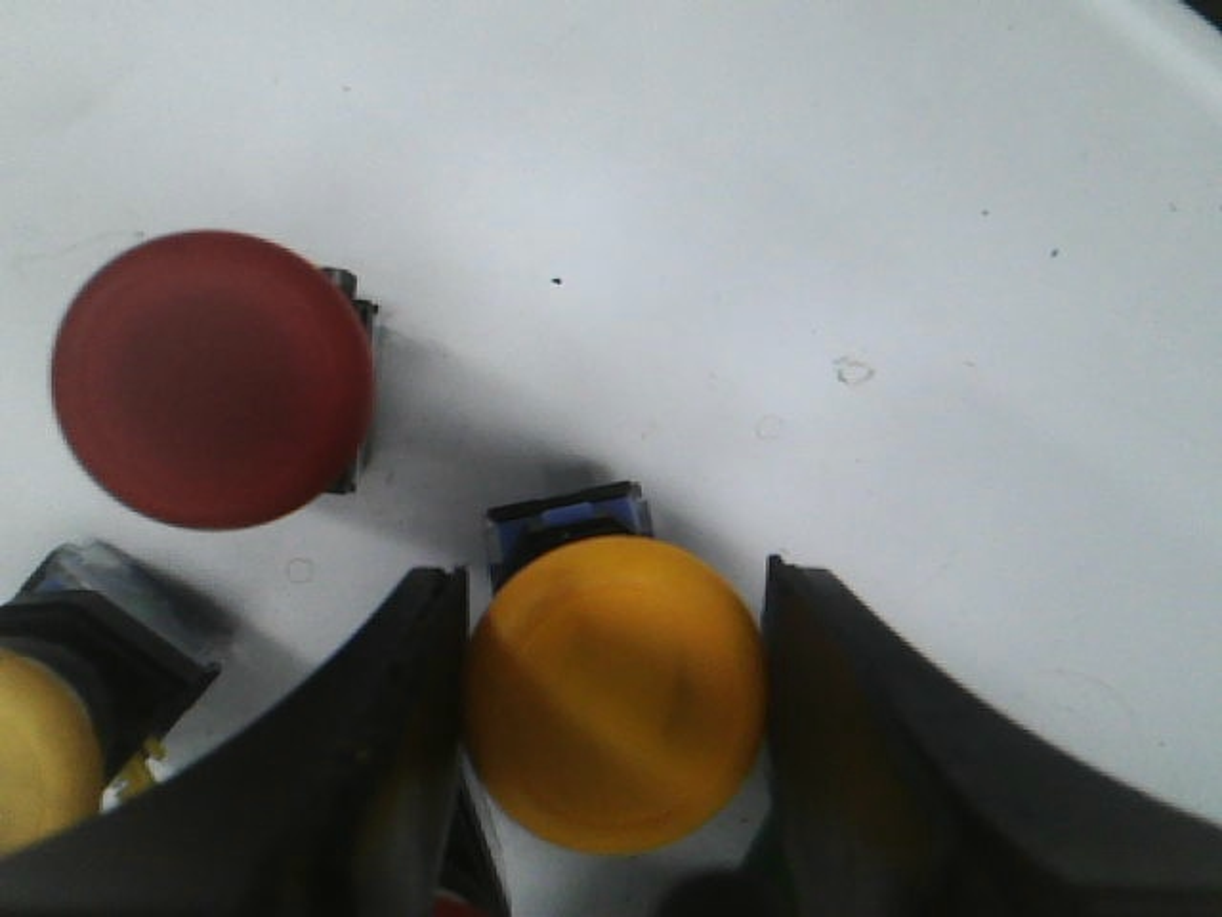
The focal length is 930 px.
<question>In the real world, how wide is the yellow button located at (617, 654)? Tell me briefly.</question>
<answer>About 37 millimetres, judging by the image.</answer>
<question>Checking: how far is the red button located at (214, 363) from my camera right now? Answer in a sentence.</question>
<answer>The depth is 116 millimetres.</answer>
<question>What distance is there between the yellow button located at (617, 654) and the red button located at (214, 363)? Tell me briefly.</question>
<answer>Straight line: 61 millimetres.</answer>
